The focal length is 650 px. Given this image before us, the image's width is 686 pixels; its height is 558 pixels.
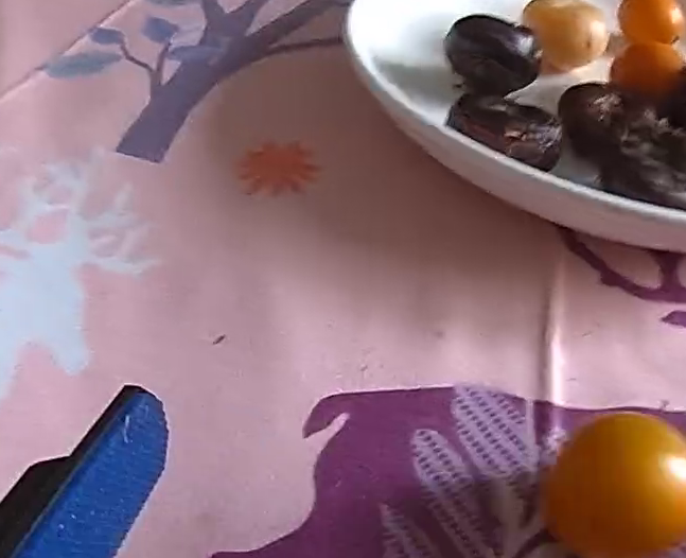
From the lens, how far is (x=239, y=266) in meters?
0.214

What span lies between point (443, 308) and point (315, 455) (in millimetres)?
64

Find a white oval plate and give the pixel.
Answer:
(396, 66)

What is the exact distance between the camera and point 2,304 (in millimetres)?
198

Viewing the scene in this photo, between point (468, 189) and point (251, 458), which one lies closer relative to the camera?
point (251, 458)

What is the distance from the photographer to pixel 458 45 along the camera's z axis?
9.86 inches

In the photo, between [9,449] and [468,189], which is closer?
[9,449]

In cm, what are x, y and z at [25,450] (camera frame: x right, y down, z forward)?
(-9.0, 4.9, 16.4)

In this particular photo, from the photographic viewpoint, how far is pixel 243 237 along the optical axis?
225mm

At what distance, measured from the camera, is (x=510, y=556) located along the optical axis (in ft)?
0.482

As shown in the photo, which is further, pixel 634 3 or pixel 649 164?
pixel 634 3

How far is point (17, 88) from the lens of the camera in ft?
0.938

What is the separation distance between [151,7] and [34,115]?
12.4 centimetres

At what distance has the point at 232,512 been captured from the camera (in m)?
0.157

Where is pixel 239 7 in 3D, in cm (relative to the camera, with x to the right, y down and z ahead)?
(-6.4, -15.5, 35.4)

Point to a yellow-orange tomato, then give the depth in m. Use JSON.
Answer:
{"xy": [623, 501], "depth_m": 0.125}

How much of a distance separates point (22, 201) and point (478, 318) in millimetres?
175

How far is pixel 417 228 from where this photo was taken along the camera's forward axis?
0.742 feet
